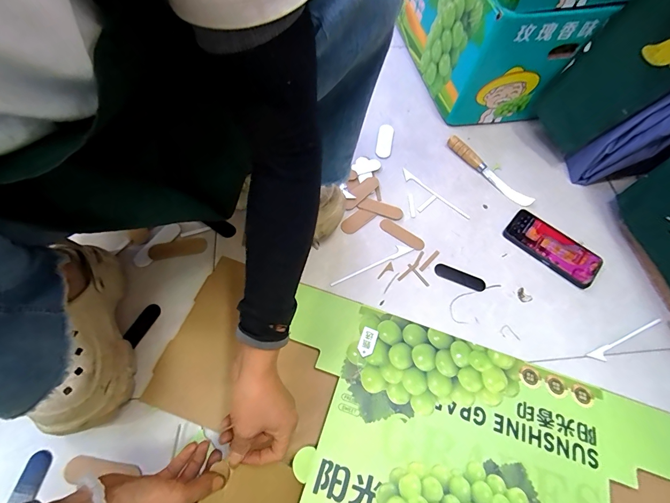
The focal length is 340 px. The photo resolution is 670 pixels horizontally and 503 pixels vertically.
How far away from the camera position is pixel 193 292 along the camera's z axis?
555mm

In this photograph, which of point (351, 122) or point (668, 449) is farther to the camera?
point (668, 449)

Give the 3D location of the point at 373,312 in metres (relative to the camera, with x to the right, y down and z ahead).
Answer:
(0.062, 0.097, 0.550)

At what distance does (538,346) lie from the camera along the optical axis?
542 millimetres

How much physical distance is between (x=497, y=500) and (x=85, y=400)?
51.4 centimetres

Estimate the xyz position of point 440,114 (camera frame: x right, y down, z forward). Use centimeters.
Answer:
(23.2, -30.1, 75.8)

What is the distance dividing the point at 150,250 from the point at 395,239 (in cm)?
42.1

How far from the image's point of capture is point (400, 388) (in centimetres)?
49.2

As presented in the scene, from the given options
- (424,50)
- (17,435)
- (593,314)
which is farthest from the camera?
(424,50)

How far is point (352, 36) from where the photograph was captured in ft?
0.932

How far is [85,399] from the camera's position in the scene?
400 mm

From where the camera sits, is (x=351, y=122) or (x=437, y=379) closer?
(x=351, y=122)

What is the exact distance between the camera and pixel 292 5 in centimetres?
20.8

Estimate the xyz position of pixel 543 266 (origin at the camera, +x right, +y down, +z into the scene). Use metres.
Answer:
(0.369, 0.026, 0.610)

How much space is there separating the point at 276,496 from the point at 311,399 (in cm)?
11.8

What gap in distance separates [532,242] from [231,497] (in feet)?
1.963

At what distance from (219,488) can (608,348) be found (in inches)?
23.19

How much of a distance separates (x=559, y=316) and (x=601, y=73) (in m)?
0.430

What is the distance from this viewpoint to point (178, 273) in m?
0.566

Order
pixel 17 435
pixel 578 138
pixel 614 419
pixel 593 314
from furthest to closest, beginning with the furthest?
pixel 578 138, pixel 593 314, pixel 614 419, pixel 17 435

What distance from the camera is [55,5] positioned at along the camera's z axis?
16.9cm

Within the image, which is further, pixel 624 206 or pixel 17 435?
pixel 624 206

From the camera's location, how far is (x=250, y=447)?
363mm
